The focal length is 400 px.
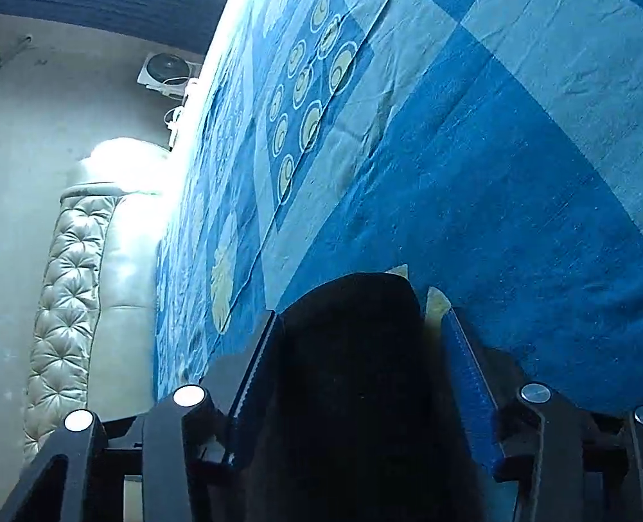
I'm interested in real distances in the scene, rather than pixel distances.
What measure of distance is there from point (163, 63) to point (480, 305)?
302.5 centimetres

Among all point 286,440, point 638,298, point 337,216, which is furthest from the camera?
point 337,216

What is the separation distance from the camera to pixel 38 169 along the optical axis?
6.211 ft

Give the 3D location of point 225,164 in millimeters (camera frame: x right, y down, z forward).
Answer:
(-142, -138, 549)

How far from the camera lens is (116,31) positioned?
7.806 feet

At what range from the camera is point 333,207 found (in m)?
0.201

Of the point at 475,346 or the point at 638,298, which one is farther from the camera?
the point at 475,346

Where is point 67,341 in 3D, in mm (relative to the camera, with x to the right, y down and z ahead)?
(-1002, 337, 1295)

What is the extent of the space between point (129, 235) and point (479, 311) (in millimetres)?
1762

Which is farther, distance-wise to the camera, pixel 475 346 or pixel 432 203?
pixel 432 203

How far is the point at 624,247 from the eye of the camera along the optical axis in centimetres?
6.8

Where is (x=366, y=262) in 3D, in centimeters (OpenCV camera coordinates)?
(1.9, 0.1, 16.7)

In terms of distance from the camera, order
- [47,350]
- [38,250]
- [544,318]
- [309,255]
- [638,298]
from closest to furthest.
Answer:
[638,298] < [544,318] < [309,255] < [47,350] < [38,250]

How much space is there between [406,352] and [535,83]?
87 millimetres

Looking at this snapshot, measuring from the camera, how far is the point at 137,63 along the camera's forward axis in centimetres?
273.3

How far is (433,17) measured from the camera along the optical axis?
135mm

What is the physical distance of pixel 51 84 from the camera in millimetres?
2256

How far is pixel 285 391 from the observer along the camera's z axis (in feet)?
0.385

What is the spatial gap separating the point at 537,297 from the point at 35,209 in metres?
2.373

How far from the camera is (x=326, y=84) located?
22.9 cm

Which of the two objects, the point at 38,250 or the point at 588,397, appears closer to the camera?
the point at 588,397

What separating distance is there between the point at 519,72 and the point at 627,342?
0.082 metres

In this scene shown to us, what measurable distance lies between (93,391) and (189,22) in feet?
8.580
